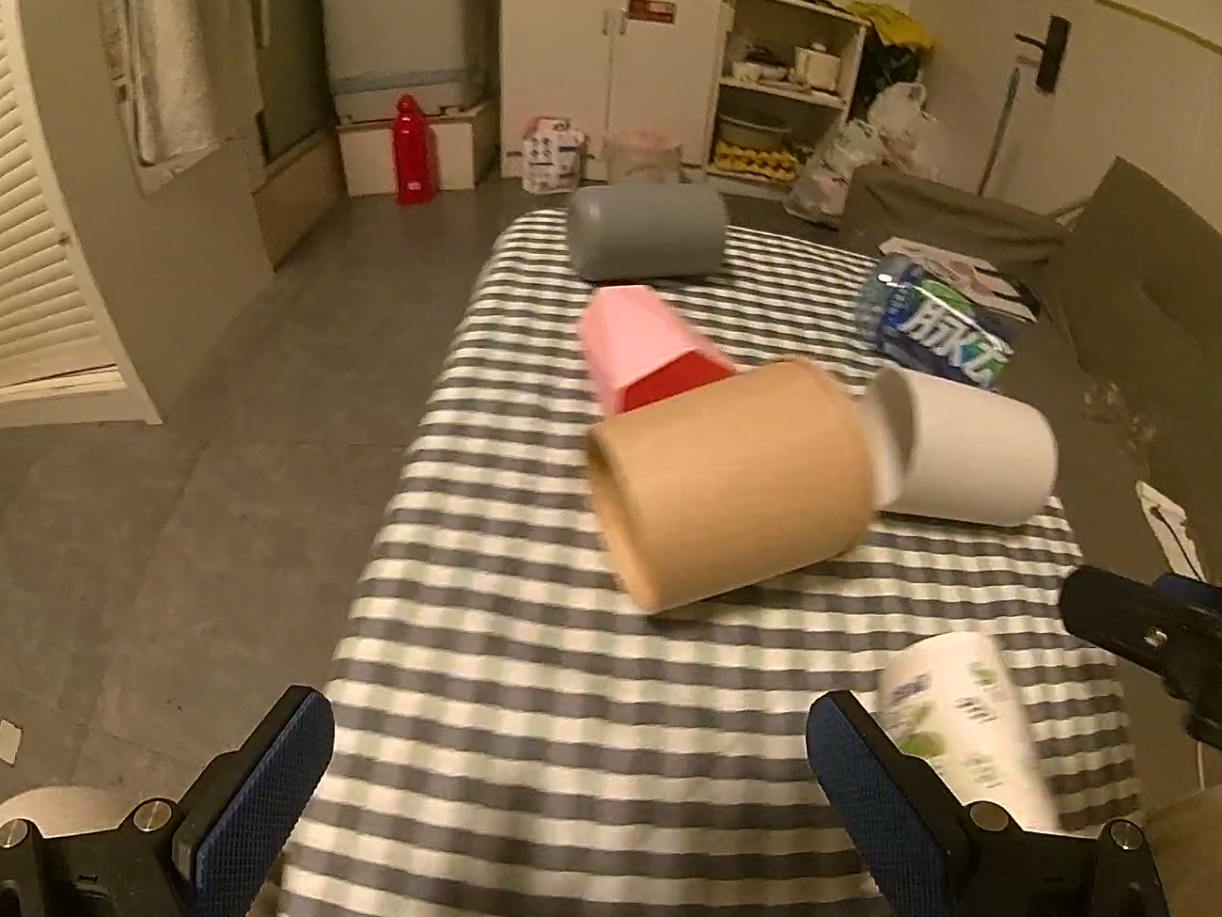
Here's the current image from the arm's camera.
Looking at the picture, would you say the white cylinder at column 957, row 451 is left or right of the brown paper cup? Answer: right
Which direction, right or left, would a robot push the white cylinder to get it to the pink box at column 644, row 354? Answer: left
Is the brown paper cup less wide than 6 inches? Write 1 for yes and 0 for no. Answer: 1
